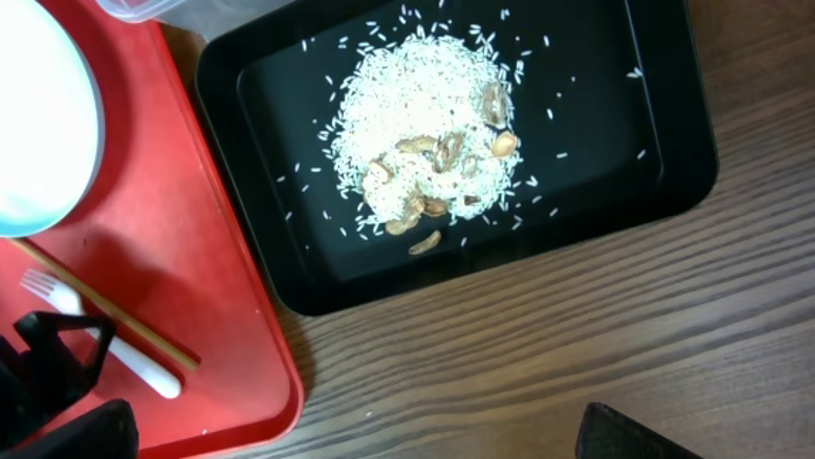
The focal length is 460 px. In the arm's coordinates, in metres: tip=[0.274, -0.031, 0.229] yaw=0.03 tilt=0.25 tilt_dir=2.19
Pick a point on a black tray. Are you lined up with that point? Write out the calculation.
Black tray: pixel (675, 142)
Going straight down, the gripper lands at: (406, 232)
Error right in the picture ≈ 0.160 m
Error up in the picture ≈ 0.061 m
Picture right, in the arm's axes = (cos(yaw), sin(yaw)) = (cos(0.03), sin(0.03)) = (1.000, 0.030)
Picture up, in the arm's axes = (-sin(yaw), cos(yaw)) = (-0.030, 1.000)
Move = error right * picture right + error up * picture up = 0.160 * (1.000, 0.030) + 0.061 * (-0.030, 1.000) = (0.158, 0.066) m
New position = tip + move = (0.274, -0.031) + (0.158, 0.066) = (0.432, 0.035) m
Distance to move = sqrt(0.158^2 + 0.066^2) = 0.171 m
Lined up (within 0.02 m)? 0.171 >= 0.02, so no
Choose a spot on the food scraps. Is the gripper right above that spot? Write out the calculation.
Food scraps: pixel (430, 135)
Going straight down, the gripper lands at: (406, 232)
Error right in the picture ≈ 0.015 m
Error up in the picture ≈ 0.066 m
Picture right, in the arm's axes = (cos(yaw), sin(yaw)) = (cos(0.03), sin(0.03)) = (1.000, 0.030)
Picture up, in the arm's axes = (-sin(yaw), cos(yaw)) = (-0.030, 1.000)
Move = error right * picture right + error up * picture up = 0.015 * (1.000, 0.030) + 0.066 * (-0.030, 1.000) = (0.013, 0.066) m
New position = tip + move = (0.274, -0.031) + (0.013, 0.066) = (0.287, 0.035) m
Distance to move = sqrt(0.013^2 + 0.066^2) = 0.067 m
Lined up (within 0.02 m)? 0.067 >= 0.02, so no
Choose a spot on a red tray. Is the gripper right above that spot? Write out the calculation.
Red tray: pixel (213, 297)
Going straight down, the gripper lands at: (406, 232)
Error right in the picture ≈ -0.149 m
Error up in the picture ≈ -0.057 m
Picture right, in the arm's axes = (cos(yaw), sin(yaw)) = (cos(0.03), sin(0.03)) = (1.000, 0.030)
Picture up, in the arm's axes = (-sin(yaw), cos(yaw)) = (-0.030, 1.000)
Move = error right * picture right + error up * picture up = -0.149 * (1.000, 0.030) + (-0.057) * (-0.030, 1.000) = (-0.147, -0.061) m
New position = tip + move = (0.274, -0.031) + (-0.147, -0.061) = (0.127, -0.092) m
Distance to move = sqrt((-0.147)^2 + (-0.061)^2) = 0.159 m
Lined up (within 0.02 m)? 0.159 >= 0.02, so no
